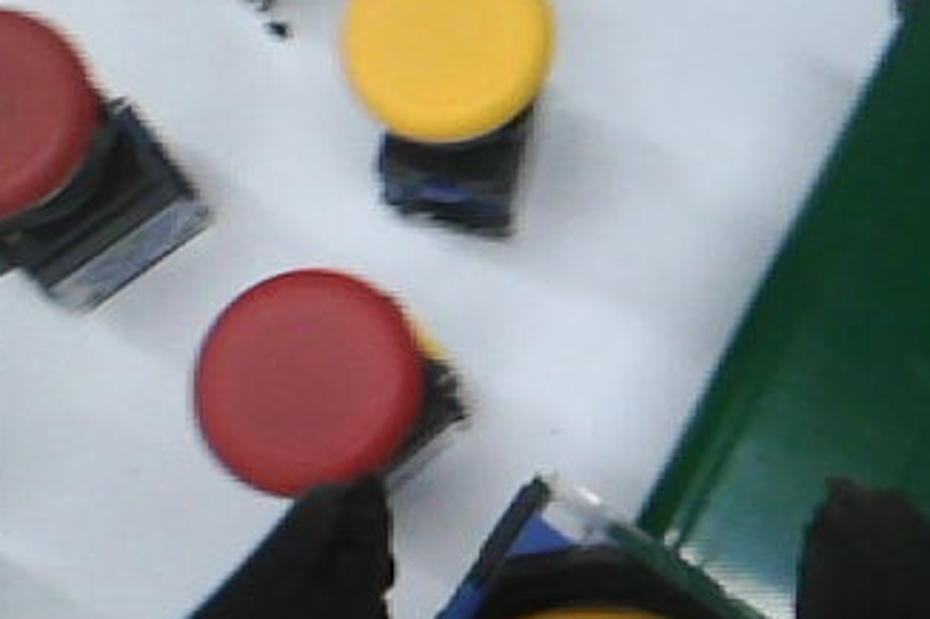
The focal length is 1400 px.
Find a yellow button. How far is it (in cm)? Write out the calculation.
Pixel: (446, 27)
Edge pixels: (343, 38), (552, 38)
Span in the image = 552 - 343 = 209 px
Actual span ~ 3.7 cm
Distance = focal length * actual span / span in the image = 1400 * 3.7 / 209 = 24.8 cm
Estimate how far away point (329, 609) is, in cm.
10.4
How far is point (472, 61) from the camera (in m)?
0.245
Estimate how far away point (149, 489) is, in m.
0.303
